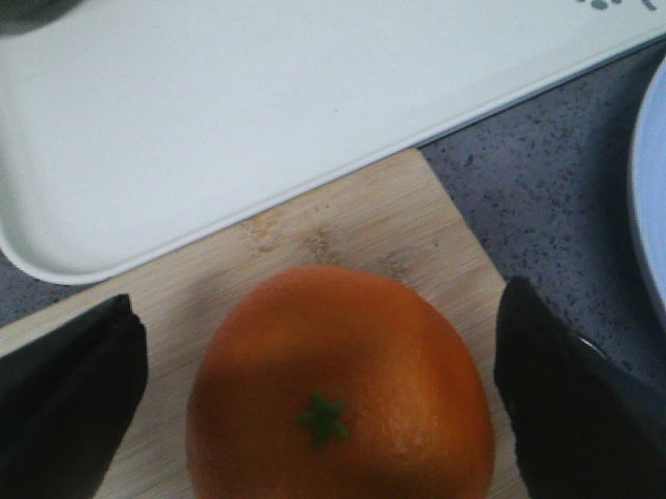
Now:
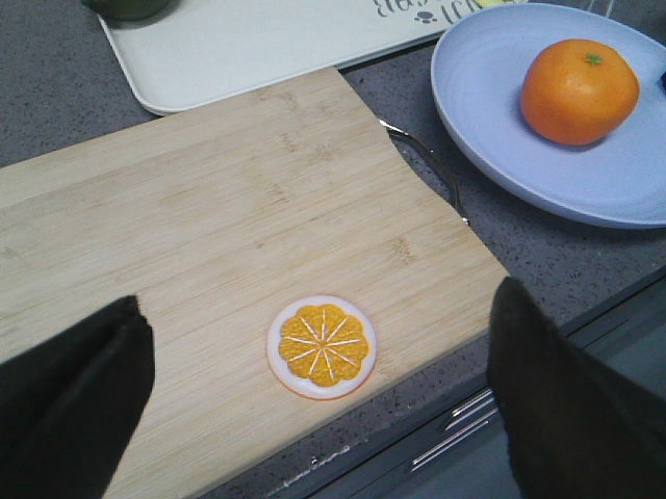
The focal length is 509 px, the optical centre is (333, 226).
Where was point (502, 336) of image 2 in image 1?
on the gripper
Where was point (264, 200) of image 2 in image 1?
out of view
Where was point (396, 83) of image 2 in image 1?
[541, 172]
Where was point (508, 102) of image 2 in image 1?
out of view
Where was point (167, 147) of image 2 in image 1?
hidden
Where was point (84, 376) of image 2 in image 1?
on the gripper
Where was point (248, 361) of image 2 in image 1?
out of view
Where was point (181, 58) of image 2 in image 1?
[110, 111]
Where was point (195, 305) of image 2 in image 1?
out of view
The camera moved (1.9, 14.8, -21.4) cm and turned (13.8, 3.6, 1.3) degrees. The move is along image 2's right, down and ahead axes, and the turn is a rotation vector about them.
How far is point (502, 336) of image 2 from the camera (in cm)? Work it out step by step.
Same point in image 1: it moves with the camera, so can't triangulate
Estimated depth ≈ 10.5 cm
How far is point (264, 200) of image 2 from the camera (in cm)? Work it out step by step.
Same point in image 1: out of view, so can't triangulate
Estimated depth ≈ 33.0 cm
